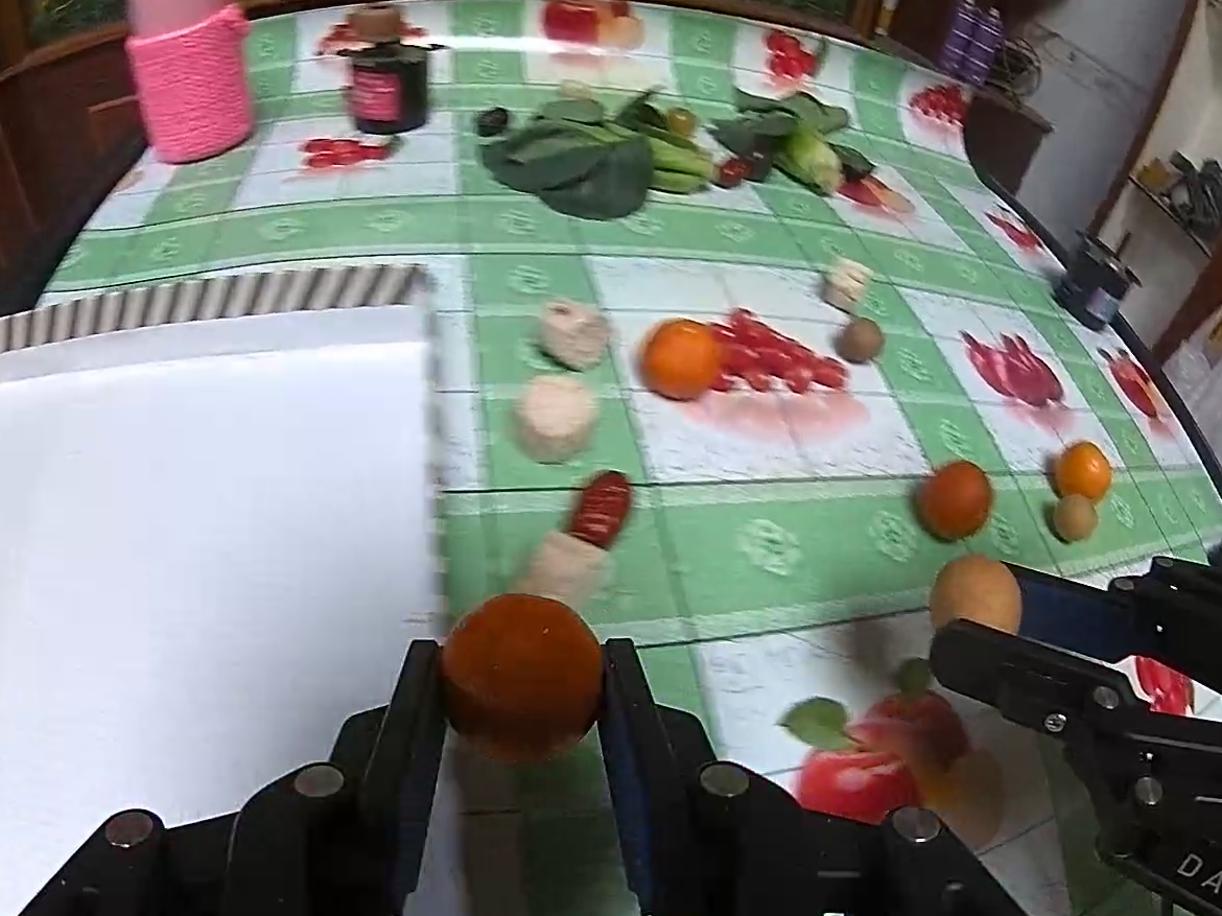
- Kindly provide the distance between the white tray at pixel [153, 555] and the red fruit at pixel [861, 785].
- 238 millimeters
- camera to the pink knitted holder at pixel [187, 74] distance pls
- 304 millimeters
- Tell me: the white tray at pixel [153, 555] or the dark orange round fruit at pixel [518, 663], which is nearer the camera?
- the dark orange round fruit
